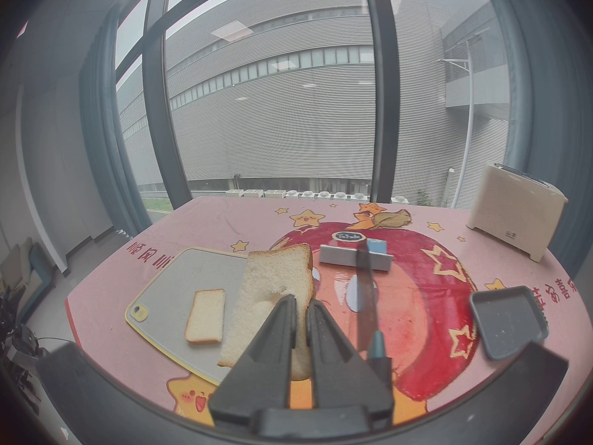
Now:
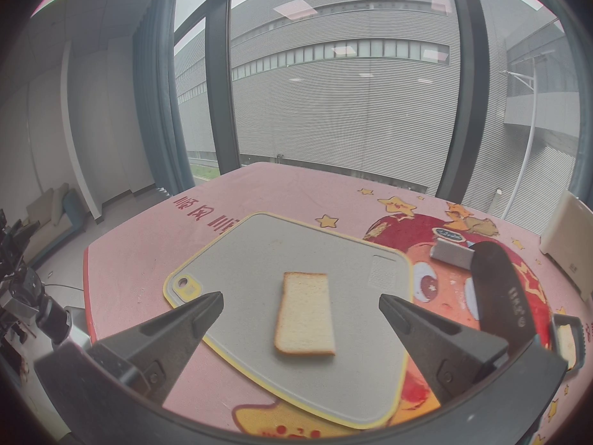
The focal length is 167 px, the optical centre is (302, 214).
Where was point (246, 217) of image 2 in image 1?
[178, 253]
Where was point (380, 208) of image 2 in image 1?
[289, 224]
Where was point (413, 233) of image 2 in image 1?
[312, 242]
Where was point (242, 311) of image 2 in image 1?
[172, 321]
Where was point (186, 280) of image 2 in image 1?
[139, 308]
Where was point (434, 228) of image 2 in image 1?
[335, 233]
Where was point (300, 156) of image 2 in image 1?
[243, 180]
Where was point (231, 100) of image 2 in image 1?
[172, 135]
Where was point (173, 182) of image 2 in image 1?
[129, 222]
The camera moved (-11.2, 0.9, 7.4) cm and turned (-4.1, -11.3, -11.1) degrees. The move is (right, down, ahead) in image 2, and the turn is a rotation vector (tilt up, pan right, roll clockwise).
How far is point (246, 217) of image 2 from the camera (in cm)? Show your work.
Same point in image 1: (178, 253)
Lens distortion: too large to triangulate
Estimated depth ≈ 27.8 cm
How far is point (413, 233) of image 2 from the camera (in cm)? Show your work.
Same point in image 1: (312, 242)
Lens distortion: too large to triangulate
Estimated depth ≈ 24.3 cm
